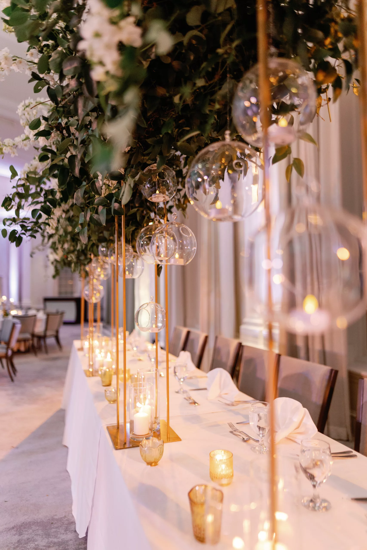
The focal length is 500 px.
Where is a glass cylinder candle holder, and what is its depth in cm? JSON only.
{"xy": [153, 380], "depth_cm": 169.8}
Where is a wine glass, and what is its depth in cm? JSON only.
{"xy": [316, 471], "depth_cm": 116.3}
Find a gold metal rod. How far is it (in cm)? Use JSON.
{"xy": [167, 346], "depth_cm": 154.9}
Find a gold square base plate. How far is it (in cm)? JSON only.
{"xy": [135, 443], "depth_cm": 152.4}
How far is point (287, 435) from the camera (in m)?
1.552
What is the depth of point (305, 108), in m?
0.981
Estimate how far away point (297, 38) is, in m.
1.023
